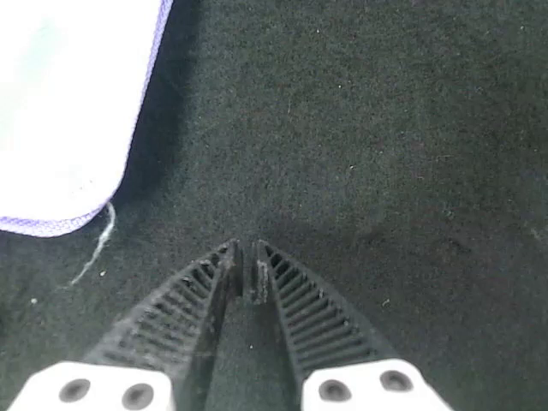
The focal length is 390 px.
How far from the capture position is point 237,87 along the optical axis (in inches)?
6.16

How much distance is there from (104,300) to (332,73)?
0.412ft

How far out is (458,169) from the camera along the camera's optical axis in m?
0.157

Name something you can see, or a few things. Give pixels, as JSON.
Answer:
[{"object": "loose thread", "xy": [106, 234]}]

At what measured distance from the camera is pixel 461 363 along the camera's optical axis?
0.146m

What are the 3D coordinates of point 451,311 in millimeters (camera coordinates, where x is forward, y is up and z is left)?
(149, -41, -66)

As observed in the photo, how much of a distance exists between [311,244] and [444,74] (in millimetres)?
91

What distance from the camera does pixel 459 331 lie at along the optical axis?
0.148 m

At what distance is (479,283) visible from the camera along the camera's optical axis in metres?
0.151

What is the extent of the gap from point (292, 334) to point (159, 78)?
0.375 ft

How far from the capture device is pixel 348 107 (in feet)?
0.518

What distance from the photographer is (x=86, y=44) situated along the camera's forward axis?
0.150 metres

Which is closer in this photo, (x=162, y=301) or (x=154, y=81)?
(x=162, y=301)

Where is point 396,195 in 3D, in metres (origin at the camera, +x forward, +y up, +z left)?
(0.154, 0.004, -0.047)

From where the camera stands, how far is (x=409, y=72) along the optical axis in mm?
161

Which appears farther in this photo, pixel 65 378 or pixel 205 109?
pixel 205 109

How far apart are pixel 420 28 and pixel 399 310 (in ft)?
0.384
